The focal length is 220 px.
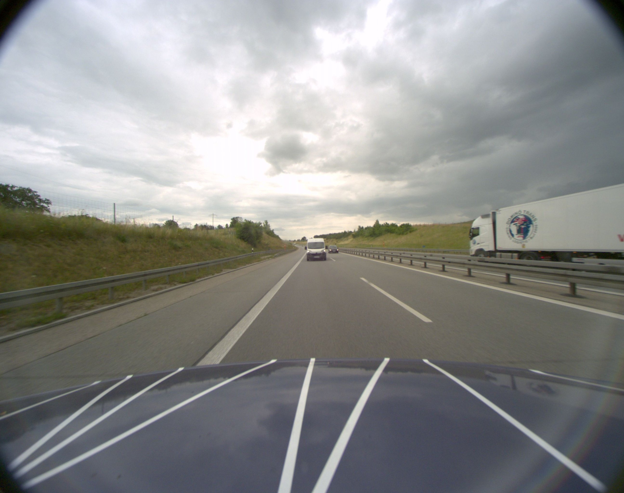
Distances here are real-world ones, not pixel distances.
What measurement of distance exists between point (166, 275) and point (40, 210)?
17.0 ft

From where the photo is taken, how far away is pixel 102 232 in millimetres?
10346

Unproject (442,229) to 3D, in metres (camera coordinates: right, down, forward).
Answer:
(32.80, -5.06, 55.73)

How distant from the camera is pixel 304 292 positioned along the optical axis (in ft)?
25.9

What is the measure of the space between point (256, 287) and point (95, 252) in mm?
6521

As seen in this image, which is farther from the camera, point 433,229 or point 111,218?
point 433,229

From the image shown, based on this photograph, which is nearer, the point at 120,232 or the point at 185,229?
the point at 120,232

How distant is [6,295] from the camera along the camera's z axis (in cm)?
523

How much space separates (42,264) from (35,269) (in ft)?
1.08

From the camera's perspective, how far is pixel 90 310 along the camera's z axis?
5743 mm

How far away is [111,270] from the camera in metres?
8.41

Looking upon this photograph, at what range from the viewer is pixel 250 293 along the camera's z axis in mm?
8130

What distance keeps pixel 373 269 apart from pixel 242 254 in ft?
53.5

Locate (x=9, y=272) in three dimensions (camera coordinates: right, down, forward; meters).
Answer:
(-8.12, 0.62, 5.85)

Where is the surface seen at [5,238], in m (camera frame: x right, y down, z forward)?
(-9.49, -0.33, 6.75)

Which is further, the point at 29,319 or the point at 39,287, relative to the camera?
the point at 39,287

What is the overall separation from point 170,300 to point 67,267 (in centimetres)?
349

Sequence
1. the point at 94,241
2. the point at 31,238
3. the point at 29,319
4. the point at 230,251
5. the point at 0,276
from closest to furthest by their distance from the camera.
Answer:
the point at 29,319 → the point at 0,276 → the point at 31,238 → the point at 94,241 → the point at 230,251

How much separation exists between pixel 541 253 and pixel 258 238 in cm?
4293

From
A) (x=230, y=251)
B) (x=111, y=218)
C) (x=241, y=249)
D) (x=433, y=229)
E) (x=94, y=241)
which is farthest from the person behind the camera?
(x=433, y=229)

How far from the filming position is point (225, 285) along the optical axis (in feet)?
33.1

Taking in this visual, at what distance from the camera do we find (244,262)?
2068 centimetres

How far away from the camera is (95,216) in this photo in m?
10.7
